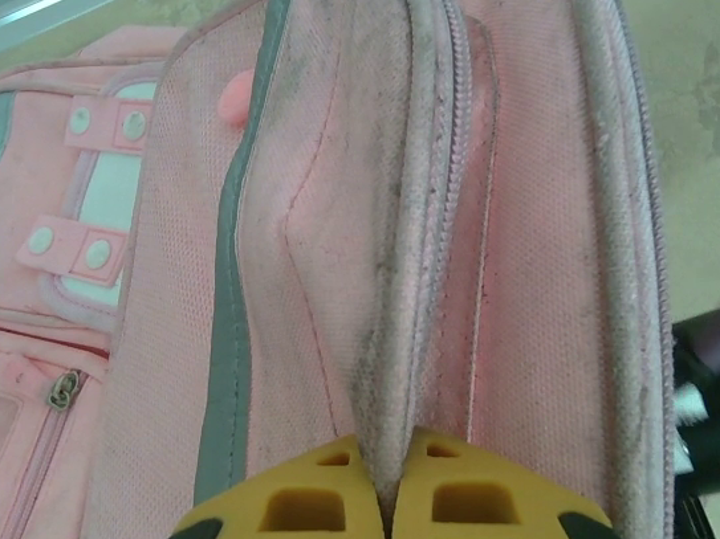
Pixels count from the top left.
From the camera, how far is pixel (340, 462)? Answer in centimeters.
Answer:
Approximately 8.0 cm.
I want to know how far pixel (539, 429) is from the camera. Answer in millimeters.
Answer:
Approximately 84 mm.
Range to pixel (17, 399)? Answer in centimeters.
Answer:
Approximately 26.6 cm.
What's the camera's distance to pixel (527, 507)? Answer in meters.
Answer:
Approximately 0.064 m.
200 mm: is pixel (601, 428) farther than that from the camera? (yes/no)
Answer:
No.
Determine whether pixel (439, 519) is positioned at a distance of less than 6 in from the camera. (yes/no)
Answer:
Yes.
